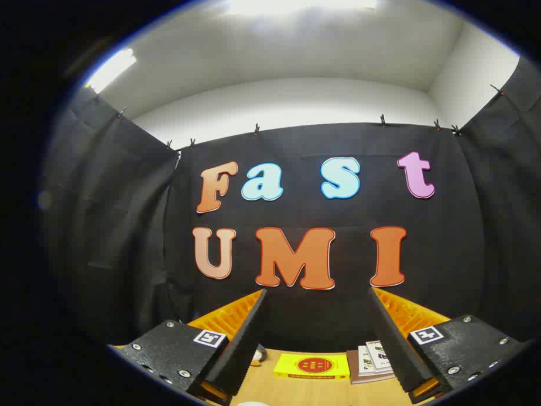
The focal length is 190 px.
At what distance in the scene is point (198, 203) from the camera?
3.855 ft

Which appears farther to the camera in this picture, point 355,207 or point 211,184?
point 211,184

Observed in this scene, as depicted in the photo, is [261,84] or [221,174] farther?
[261,84]

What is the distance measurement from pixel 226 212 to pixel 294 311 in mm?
672

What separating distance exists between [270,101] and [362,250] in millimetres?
1997

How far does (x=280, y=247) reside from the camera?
33.48 inches

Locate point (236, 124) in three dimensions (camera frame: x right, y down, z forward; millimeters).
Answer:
(-392, -926, 1845)

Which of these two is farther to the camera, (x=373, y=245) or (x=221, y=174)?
(x=221, y=174)

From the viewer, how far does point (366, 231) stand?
72.6 cm

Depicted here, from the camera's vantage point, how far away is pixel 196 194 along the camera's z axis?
1.21 m

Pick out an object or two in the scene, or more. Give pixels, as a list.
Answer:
- wooden table [317, 395]

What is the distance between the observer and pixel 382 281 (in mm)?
630

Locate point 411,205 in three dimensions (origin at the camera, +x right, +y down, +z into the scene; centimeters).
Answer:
(61.2, 0.5, 67.9)

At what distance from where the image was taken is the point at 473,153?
57.4cm

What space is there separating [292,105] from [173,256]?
193.6 centimetres

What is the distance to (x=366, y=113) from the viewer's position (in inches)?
64.51

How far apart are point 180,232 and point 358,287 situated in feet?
3.61

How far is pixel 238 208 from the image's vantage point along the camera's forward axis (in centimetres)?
102.5
